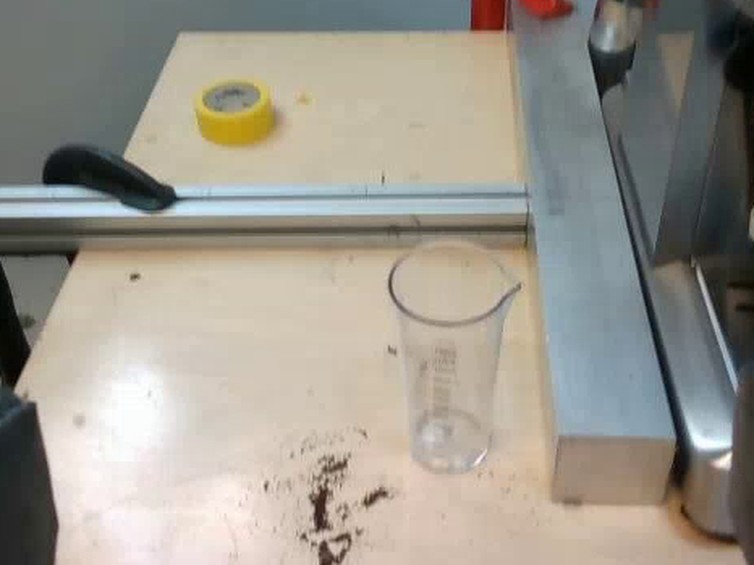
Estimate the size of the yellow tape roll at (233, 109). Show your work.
Physical span ~ 5.4 cm
Edge pixels: (196, 112), (272, 112)
Span in pixels = 272 - 196 = 76 px
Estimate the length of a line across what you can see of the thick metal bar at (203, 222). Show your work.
Physical span ~ 3.9 cm
Edge pixels: (203, 187), (204, 247)
Span in pixels = sqrt((204 - 203)**2 + (247 - 187)**2) = 60 px
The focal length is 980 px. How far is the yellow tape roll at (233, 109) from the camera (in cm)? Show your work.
Depth = focal length * physical span / span in pixels = 980 * 5.4 / 76 = 69.6 cm
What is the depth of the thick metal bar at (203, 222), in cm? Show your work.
Depth = focal length * physical span / span in pixels = 980 * 3.9 / 60 = 63.7 cm
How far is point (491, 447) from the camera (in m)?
0.492
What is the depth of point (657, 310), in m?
0.487
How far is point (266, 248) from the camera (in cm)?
62.0
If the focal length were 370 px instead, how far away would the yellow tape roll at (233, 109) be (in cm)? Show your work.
Depth = focal length * physical span / span in pixels = 370 * 5.4 / 76 = 26.3 cm
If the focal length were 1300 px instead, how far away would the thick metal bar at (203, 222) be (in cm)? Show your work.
Depth = focal length * physical span / span in pixels = 1300 * 3.9 / 60 = 84.5 cm
